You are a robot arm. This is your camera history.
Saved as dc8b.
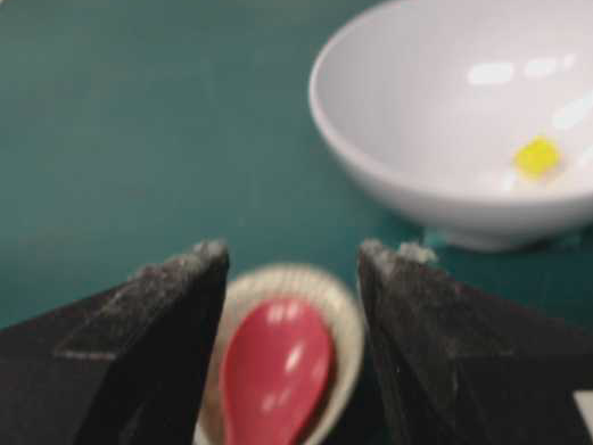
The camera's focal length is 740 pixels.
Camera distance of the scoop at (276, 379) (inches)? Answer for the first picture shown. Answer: 10.0 inches
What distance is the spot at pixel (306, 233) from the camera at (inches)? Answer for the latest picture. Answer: 13.1 inches
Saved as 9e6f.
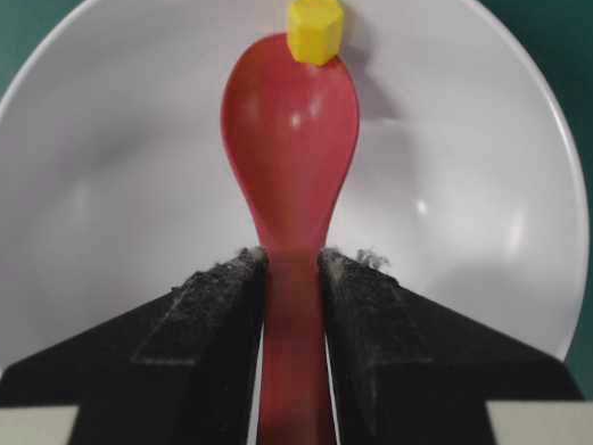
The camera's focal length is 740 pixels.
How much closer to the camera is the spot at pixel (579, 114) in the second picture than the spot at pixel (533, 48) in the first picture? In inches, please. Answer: 4.4 inches
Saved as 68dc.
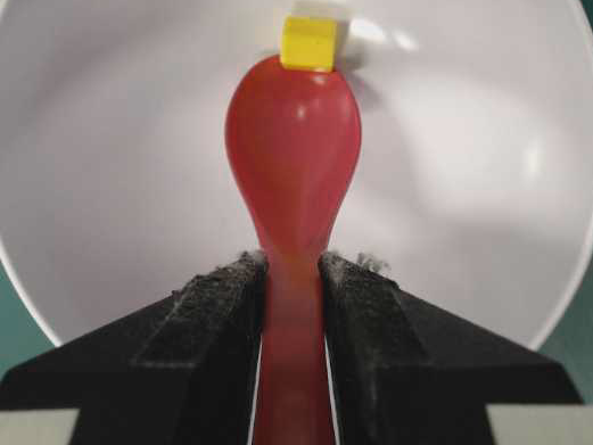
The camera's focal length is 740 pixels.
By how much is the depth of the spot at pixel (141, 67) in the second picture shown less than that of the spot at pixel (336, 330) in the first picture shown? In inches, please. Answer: 2.1 inches
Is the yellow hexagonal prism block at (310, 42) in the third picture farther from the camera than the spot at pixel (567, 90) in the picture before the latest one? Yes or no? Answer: no
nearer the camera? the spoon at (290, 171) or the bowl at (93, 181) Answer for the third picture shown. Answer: the spoon
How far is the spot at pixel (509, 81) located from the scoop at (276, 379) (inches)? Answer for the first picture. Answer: 7.6 inches
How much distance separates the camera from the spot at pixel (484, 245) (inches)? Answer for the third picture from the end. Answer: 11.8 inches
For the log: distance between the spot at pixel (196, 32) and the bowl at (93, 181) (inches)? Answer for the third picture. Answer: 2.1 inches
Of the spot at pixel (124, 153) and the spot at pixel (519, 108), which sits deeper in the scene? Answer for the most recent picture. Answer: the spot at pixel (124, 153)
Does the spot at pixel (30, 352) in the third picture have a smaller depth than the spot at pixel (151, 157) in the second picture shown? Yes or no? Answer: no
